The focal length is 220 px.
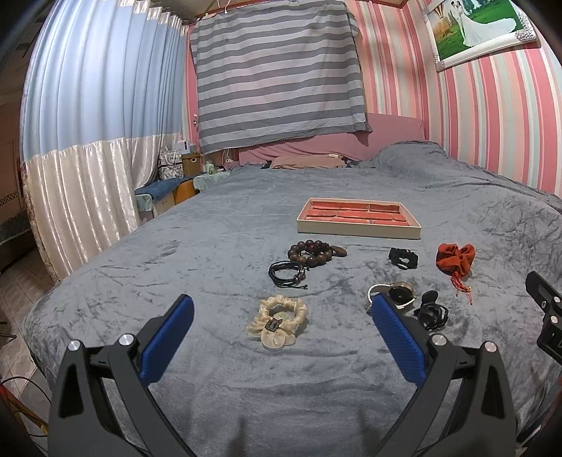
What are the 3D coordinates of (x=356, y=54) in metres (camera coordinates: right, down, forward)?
(0.737, -1.735, 1.516)

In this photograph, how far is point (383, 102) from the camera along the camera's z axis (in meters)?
1.836

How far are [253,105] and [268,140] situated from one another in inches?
16.08

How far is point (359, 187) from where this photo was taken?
104.1cm

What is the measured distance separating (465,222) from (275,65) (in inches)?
83.69

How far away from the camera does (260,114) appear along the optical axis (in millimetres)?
1929

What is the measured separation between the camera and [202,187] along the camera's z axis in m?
2.081

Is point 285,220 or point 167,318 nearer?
point 167,318

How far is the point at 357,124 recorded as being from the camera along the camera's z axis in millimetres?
1793

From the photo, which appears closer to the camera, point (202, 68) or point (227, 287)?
point (227, 287)

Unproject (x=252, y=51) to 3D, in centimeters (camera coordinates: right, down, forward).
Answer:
(-30.4, -185.3, 165.6)

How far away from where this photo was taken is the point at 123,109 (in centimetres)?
119.9

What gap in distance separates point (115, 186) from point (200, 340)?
1.613 meters

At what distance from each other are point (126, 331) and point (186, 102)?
2643 millimetres

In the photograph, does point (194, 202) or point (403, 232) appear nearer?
point (403, 232)

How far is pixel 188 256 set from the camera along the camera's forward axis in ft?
1.539

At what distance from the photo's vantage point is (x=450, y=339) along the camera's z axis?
0.200 metres

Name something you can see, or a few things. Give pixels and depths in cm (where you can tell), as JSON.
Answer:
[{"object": "brown bead bracelet", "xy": [311, 251]}, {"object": "black scrunchie", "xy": [403, 257], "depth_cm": 41.0}, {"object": "cream scrunchie", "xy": [278, 322], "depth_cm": 26.5}, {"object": "wristwatch", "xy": [397, 294], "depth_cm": 29.0}, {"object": "black cord bracelet", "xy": [288, 274]}, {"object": "red scrunchie", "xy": [456, 258], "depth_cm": 31.6}]
